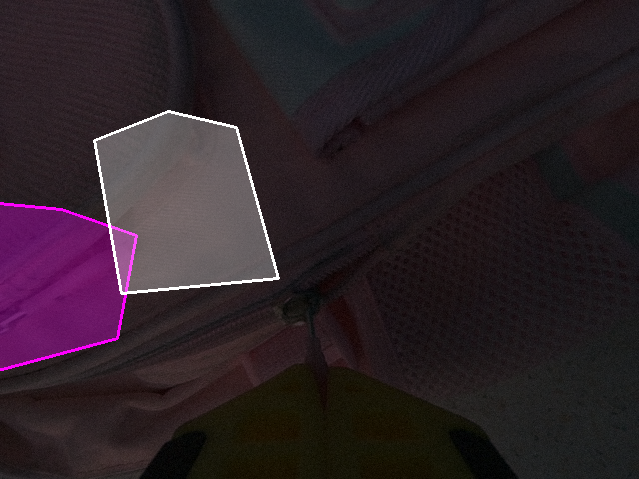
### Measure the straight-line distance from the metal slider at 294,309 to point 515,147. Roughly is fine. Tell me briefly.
Approximately 3 in.

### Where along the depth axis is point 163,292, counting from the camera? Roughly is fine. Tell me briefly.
Maybe 4 in.

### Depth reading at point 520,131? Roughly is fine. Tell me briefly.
Point 520,131 sits about 4 in away.

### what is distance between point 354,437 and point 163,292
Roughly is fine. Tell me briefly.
Straight line: 3 in.

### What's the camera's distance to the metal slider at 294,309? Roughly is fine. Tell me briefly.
4 in from the camera.

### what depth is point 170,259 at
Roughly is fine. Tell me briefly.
Roughly 4 in from the viewpoint.

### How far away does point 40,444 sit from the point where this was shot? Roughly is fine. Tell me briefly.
I'd say 5 in.

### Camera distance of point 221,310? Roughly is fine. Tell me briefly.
About 4 in.

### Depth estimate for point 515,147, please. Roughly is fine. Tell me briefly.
Roughly 4 in.

